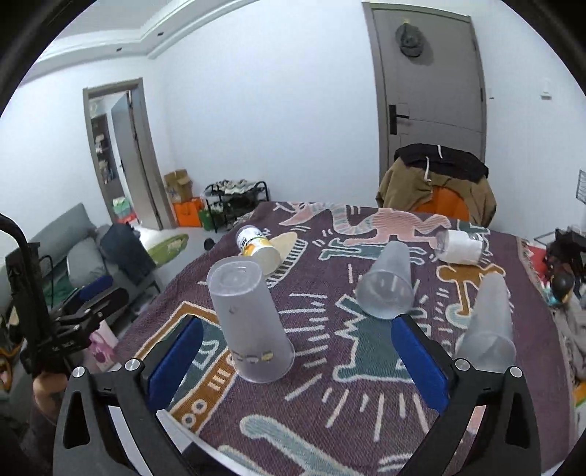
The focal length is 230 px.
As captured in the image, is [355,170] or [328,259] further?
[355,170]

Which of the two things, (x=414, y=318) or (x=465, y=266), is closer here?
(x=414, y=318)

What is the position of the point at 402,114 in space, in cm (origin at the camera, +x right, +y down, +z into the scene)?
(78.7, -102.3, 131.2)

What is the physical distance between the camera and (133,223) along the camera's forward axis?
9.925ft

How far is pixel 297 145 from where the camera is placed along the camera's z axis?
1.785 metres

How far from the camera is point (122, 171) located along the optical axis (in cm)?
266.5

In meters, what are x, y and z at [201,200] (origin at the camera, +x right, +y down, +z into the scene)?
(-1.114, -0.599, 2.439)

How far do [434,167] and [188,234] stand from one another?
8.219ft

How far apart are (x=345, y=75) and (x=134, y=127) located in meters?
2.502

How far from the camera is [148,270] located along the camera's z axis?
1363 millimetres

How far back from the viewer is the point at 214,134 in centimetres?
197.1

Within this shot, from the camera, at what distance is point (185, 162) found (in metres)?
2.297

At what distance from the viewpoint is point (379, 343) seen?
11.18 inches

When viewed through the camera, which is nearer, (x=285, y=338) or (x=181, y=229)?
(x=285, y=338)

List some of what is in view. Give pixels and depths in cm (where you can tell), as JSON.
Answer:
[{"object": "yellow-labelled bottle", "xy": [256, 249], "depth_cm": 41.6}, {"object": "frosted clear plastic cup", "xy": [249, 322]}, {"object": "white jar", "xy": [460, 247], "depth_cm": 36.4}, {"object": "patterned blanket", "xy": [330, 395], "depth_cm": 23.0}]

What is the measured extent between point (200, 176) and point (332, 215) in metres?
2.254

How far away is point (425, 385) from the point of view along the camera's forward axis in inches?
2.59

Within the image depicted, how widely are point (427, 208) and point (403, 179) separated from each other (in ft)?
0.669
